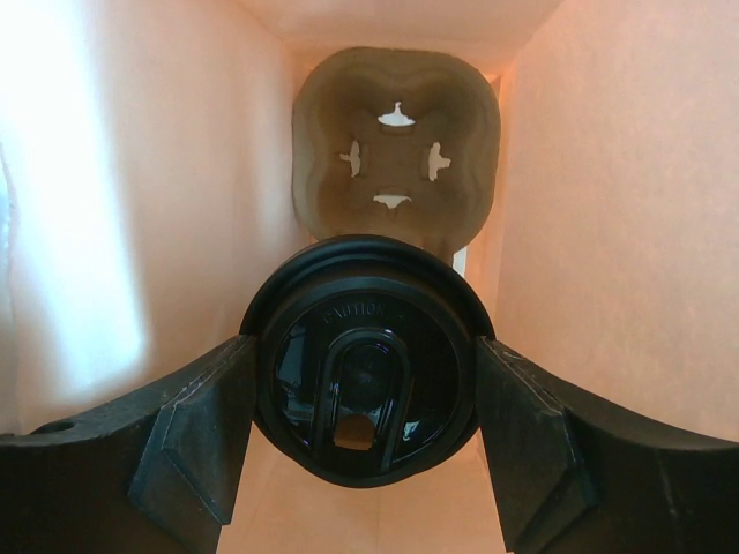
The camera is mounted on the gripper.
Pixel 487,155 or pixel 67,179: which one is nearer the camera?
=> Pixel 67,179
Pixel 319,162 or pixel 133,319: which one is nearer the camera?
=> Pixel 133,319
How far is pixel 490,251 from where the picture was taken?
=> Approximately 23.9 centimeters
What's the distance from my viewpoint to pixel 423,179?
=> Approximately 22.3 centimeters
